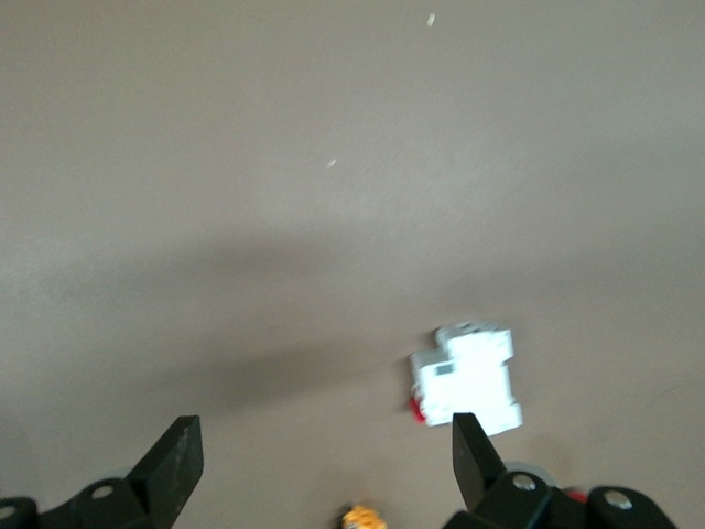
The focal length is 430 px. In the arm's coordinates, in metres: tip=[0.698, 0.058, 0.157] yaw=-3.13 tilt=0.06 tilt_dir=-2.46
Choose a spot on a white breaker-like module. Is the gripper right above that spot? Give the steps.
White breaker-like module: pixel (466, 375)
Spot straight below the gripper: (329, 327)
Offset right in the picture ≈ 0.098 m
Offset up in the picture ≈ -0.030 m
Picture right, in the arm's axes = (cos(yaw), sin(yaw)) = (cos(-3.13), sin(-3.13)) = (-1.000, -0.012)
Picture up, in the arm's axes = (-sin(yaw), cos(yaw)) = (0.012, -1.000)
Move = offset right * picture right + offset up * picture up = 0.098 * (-1.000, -0.012) + (-0.030) * (0.012, -1.000) = (-0.098, 0.029) m
New position = tip + move = (0.698, 0.058) + (-0.098, 0.029) = (0.600, 0.087) m
Distance to move = sqrt((-0.098)^2 + 0.029^2) = 0.102 m
Lined up (within 0.02 m)? 0.102 >= 0.02, so no
